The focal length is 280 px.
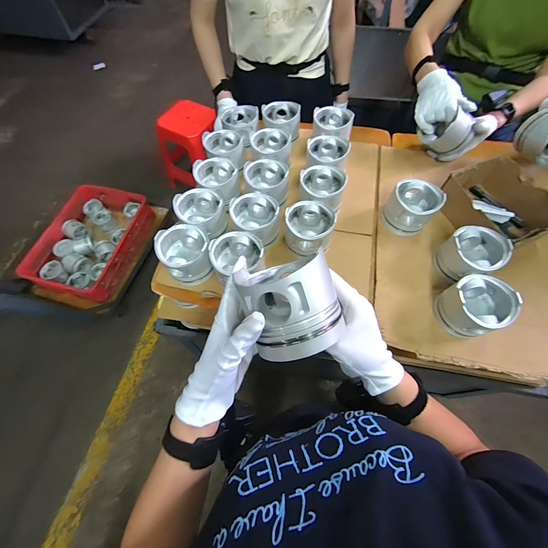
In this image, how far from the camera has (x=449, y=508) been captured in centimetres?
20.5

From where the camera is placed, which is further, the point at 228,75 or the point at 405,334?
the point at 228,75

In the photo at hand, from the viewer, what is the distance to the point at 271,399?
4.972ft

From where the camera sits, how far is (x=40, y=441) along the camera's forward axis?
54.20 inches

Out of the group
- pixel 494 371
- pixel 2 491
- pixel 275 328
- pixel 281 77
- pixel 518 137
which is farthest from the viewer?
pixel 2 491

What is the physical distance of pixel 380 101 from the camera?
1.236 meters

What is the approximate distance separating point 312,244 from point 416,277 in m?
0.239

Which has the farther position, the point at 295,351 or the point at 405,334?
the point at 405,334

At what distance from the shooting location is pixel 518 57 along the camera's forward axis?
77.3cm

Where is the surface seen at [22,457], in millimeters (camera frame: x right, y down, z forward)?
(-1209, 884, 1352)

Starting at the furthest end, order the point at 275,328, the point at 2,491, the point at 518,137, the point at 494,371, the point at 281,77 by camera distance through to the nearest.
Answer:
1. the point at 2,491
2. the point at 281,77
3. the point at 518,137
4. the point at 494,371
5. the point at 275,328

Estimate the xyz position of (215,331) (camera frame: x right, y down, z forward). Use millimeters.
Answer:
(-64, 63, 308)

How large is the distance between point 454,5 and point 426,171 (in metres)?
0.435

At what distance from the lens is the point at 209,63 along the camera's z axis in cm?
86.6

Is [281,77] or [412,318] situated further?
[281,77]

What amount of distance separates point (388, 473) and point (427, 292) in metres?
0.449

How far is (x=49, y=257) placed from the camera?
1483mm

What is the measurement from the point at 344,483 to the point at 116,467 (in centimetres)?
144.2

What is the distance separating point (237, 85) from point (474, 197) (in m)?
0.809

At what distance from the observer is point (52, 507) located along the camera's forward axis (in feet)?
4.301

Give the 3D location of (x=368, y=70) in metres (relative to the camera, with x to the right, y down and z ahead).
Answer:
(0.616, -1.324, 1.827)

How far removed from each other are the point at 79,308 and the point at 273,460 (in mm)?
1538

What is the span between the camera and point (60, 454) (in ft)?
4.645
